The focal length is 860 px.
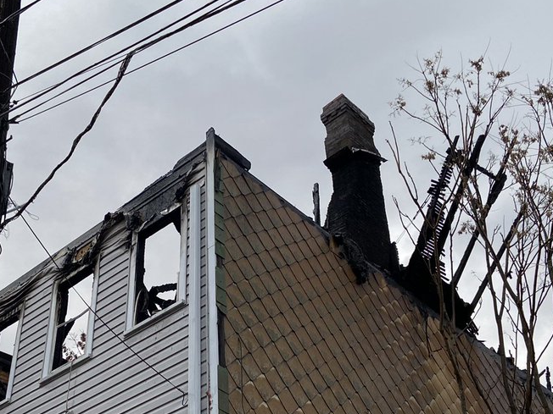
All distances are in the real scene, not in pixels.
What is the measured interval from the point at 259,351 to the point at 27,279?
4.63 m

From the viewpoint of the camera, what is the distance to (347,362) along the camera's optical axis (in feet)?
33.7

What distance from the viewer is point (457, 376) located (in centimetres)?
782

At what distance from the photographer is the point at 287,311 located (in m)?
9.68

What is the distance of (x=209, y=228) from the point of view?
30.2 ft

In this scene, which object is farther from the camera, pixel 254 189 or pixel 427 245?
pixel 427 245

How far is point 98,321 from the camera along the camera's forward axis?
33.3ft

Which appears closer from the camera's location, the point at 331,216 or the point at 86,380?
the point at 86,380

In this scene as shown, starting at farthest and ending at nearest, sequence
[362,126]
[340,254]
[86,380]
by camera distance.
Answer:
1. [362,126]
2. [340,254]
3. [86,380]

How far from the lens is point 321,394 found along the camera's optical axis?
31.0 ft

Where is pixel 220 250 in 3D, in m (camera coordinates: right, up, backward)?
(-0.60, -0.46, -9.08)

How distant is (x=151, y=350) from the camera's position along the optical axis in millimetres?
9035

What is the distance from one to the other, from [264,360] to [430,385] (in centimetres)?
375

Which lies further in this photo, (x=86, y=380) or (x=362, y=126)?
(x=362, y=126)

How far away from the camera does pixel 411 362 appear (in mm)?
11651

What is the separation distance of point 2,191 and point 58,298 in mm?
5045

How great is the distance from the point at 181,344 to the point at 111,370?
125 centimetres

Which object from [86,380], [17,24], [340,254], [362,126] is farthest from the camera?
[362,126]

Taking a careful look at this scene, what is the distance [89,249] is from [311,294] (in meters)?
2.95

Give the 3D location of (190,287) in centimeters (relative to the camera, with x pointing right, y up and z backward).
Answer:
(-90, -85, -893)

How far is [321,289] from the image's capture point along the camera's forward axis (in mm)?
10596

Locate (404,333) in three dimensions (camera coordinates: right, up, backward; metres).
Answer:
(1.79, -1.78, -11.98)

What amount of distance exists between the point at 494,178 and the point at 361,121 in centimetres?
449
